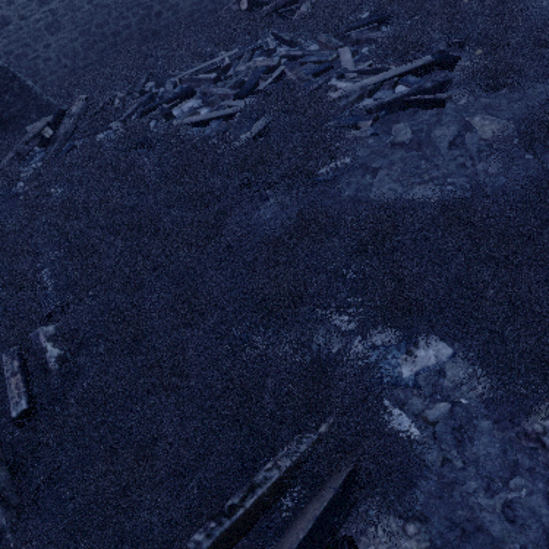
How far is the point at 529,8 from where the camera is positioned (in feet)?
22.5

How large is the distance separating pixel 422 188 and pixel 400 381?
7.84 ft

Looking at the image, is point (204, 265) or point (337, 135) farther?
point (337, 135)

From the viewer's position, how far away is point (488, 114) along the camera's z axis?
18.9ft

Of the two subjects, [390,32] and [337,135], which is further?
[390,32]

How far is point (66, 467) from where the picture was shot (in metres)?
3.79

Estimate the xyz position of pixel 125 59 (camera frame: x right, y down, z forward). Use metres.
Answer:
(-3.75, -5.40, 11.56)

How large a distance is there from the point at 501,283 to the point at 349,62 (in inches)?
210

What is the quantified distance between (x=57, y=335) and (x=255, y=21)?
860 centimetres

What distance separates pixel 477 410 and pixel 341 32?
7.73 m

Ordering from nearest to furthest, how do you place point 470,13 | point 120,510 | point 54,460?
point 120,510 → point 54,460 → point 470,13

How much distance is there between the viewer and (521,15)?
6631mm

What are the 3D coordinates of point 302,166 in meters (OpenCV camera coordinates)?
(0.33, -1.34, 5.78)

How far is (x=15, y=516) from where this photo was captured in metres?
3.58

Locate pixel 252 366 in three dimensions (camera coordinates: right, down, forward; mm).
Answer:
(-190, 769, 3929)

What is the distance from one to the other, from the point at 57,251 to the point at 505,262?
555cm

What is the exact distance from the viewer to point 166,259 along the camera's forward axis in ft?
16.8

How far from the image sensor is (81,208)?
694 cm

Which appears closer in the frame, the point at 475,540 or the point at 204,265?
the point at 475,540

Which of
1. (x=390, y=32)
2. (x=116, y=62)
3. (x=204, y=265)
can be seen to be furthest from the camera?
(x=116, y=62)

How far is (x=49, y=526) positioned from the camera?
3253 millimetres

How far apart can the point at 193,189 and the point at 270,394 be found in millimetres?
3251

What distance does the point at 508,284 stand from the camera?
12.1 ft
